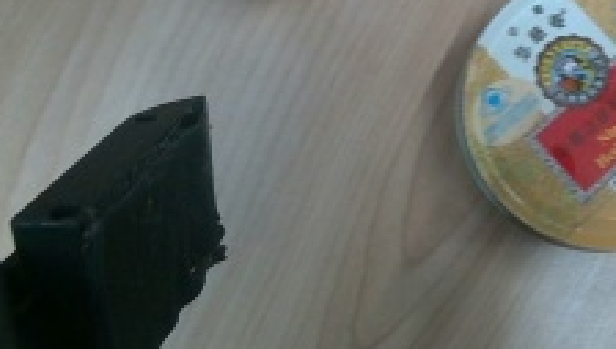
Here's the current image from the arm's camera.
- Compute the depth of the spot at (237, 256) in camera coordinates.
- 18.0 cm.
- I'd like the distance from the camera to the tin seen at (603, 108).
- 13.6 cm.
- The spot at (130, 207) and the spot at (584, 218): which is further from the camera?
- The spot at (584, 218).
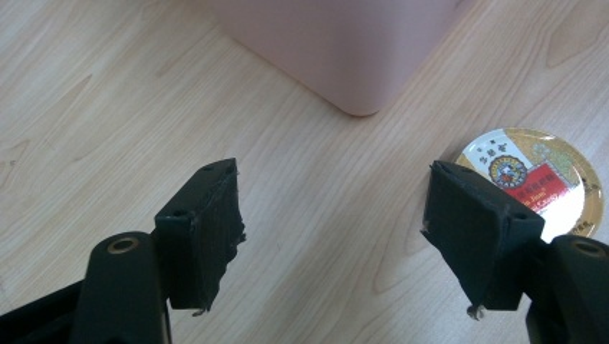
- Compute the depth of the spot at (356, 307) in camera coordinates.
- 17.6 cm.
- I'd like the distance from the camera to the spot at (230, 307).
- 18.8 cm.
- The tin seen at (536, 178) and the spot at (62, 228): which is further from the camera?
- The spot at (62, 228).
